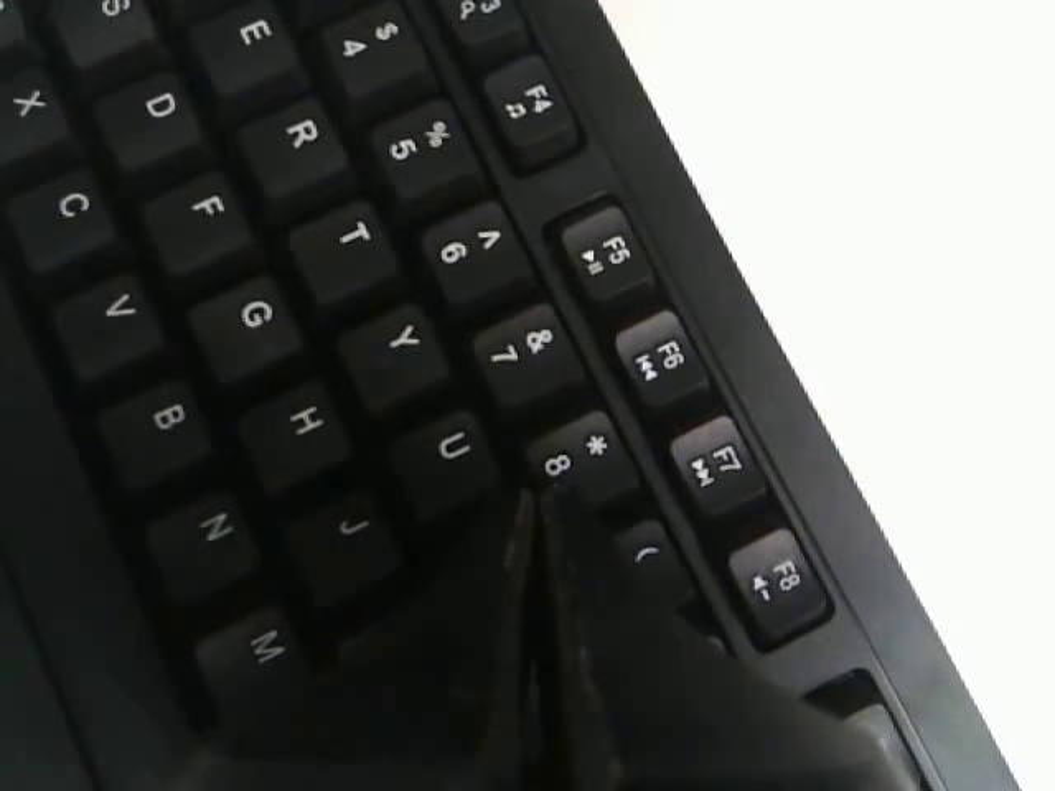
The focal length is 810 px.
**Question:** the key at (203, 551), width
A) 14mm B) 28mm
**Answer:** A)

**Question:** How far are the keyboard at (353, 271) and the key at (203, 551) from each other?
A) 33mm B) 48mm
**Answer:** B)

**Question:** What's the distance to the keyboard at (353, 271) from the camera position?
A) 268mm B) 552mm C) 130mm
**Answer:** C)

